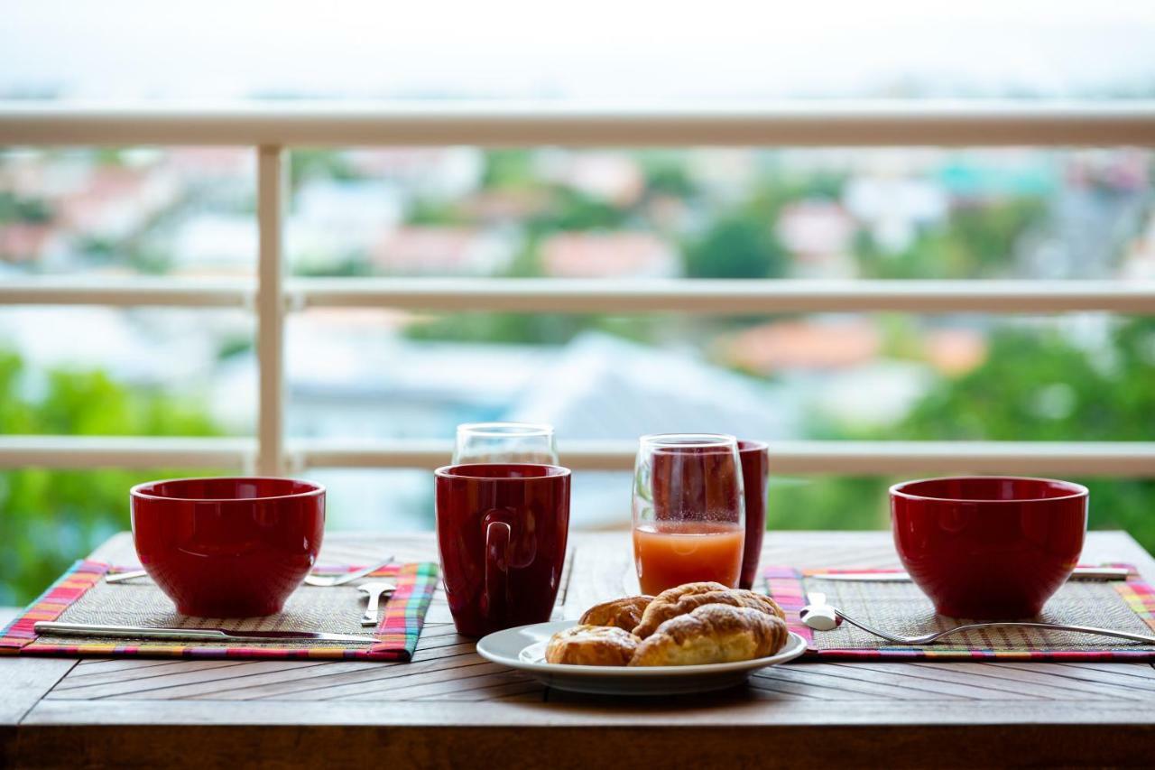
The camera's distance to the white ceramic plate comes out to 4.2 feet.
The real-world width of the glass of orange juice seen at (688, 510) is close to 0.3 feet.
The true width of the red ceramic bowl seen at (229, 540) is 0.4 feet.
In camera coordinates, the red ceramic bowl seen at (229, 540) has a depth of 4.8 feet.
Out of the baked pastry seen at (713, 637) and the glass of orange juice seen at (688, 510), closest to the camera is the baked pastry.
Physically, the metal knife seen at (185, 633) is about 0.8 feet in length.
